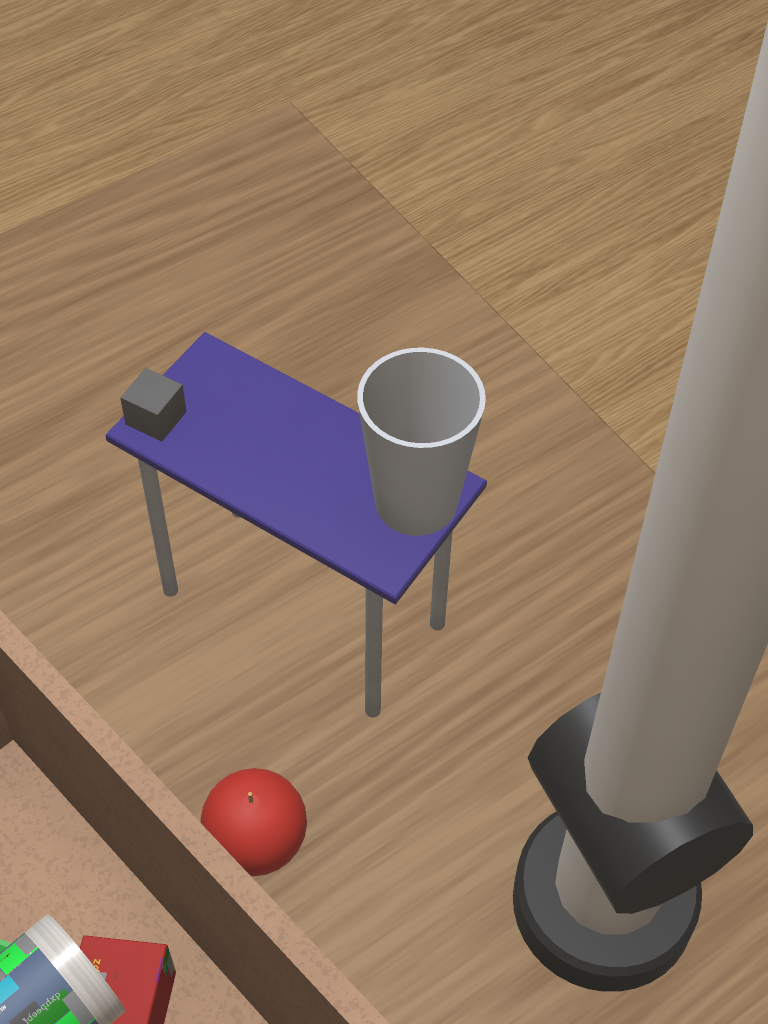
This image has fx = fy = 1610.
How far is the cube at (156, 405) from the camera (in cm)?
99.3
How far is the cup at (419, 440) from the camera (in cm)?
89.8
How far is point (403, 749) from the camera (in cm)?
103.0
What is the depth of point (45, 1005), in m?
0.807
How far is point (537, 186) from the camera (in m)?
2.501
